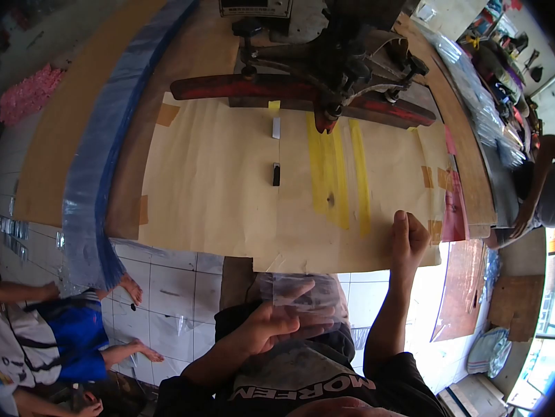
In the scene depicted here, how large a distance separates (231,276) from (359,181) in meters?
0.422

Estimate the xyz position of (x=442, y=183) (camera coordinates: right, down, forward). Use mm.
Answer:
(365, -57, 372)

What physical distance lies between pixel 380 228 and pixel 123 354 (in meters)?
1.512

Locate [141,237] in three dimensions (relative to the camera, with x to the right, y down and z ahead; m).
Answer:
(-0.212, 0.044, 0.287)

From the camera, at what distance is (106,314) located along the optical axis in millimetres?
1098

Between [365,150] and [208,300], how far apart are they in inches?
48.04

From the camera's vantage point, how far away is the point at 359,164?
1.151 ft

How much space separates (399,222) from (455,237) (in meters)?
0.246

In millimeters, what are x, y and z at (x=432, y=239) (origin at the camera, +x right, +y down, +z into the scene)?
(311, 59, 346)

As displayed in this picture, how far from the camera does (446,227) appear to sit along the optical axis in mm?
352

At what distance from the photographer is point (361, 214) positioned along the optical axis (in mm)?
331

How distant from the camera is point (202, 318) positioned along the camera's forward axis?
3.771 feet

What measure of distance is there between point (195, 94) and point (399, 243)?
1.248ft

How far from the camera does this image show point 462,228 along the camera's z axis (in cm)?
35.3

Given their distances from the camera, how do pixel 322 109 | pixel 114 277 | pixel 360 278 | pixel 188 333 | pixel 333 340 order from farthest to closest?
pixel 360 278 > pixel 188 333 > pixel 333 340 > pixel 114 277 > pixel 322 109

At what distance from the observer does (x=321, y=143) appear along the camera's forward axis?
348mm

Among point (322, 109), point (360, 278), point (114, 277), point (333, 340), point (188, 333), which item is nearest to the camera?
point (322, 109)

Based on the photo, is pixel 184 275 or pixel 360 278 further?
pixel 360 278

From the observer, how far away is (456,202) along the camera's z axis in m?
0.370

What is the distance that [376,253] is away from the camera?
0.326 m

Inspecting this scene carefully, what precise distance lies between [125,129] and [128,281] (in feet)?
4.111

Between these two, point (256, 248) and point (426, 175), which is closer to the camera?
point (256, 248)

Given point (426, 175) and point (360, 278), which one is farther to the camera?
point (360, 278)
